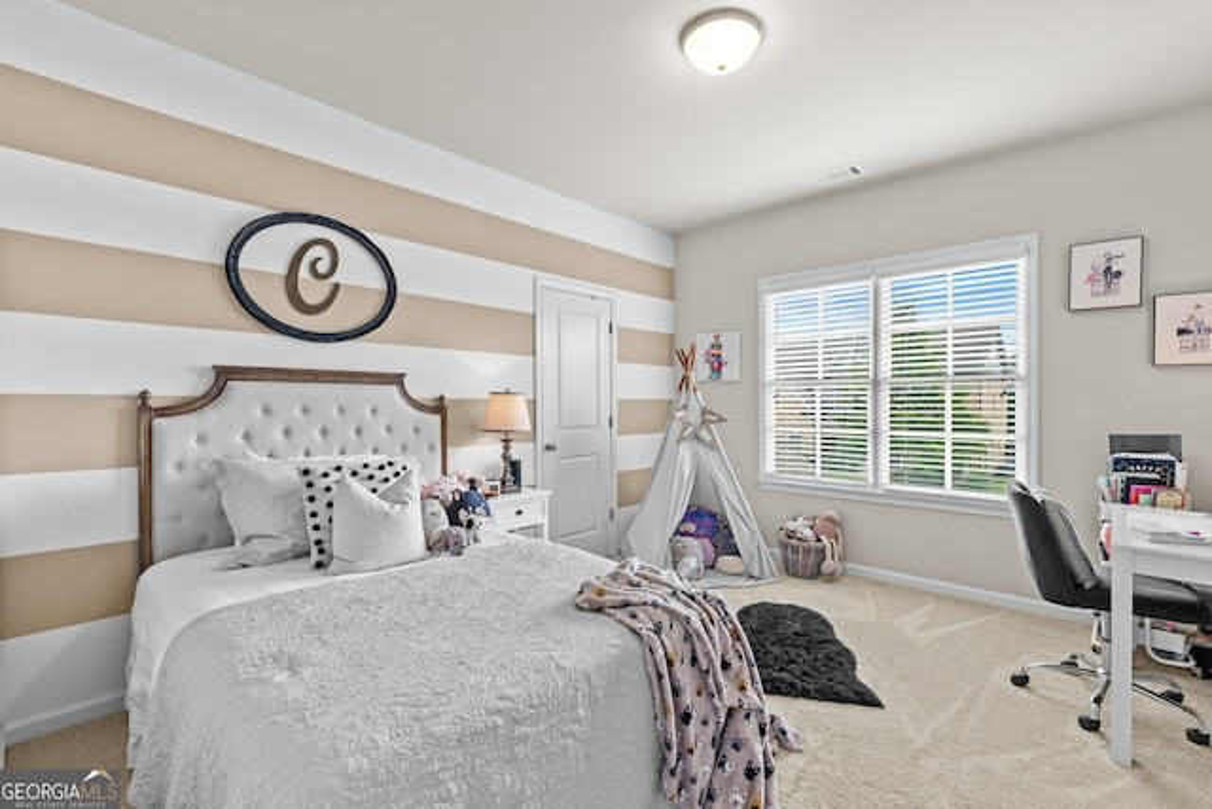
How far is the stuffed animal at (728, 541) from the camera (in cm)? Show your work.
Endpoints: (723, 519), (729, 556)
Real size ≈ 29.3 cm
Apparent size = √((729 - 723)² + (556 - 519)²) = 37 px
Focal length ≈ 570 px
Depth = focal length × real size / apparent size = 570 × 29.3 / 37 = 451.4 cm
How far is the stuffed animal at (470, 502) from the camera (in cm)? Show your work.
Endpoints: (469, 477), (468, 524)
Real size ≈ 22.3 cm
Apparent size = √((469 - 468)² + (524 - 477)²) = 47 px
Depth = focal length × real size / apparent size = 570 × 22.3 / 47 = 270.4 cm
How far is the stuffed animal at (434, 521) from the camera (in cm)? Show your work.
Endpoints: (429, 497), (438, 536)
Real size ≈ 17.8 cm
Apparent size = √((438 - 429)² + (536 - 497)²) = 40 px
Depth = focal length × real size / apparent size = 570 × 17.8 / 40 = 253.7 cm
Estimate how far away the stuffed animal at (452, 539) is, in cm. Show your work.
Endpoints: (428, 542), (471, 542)
Real size ≈ 18.6 cm
Apparent size = 471 - 428 = 43 px
Depth = focal length × real size / apparent size = 570 × 18.6 / 43 = 246.6 cm
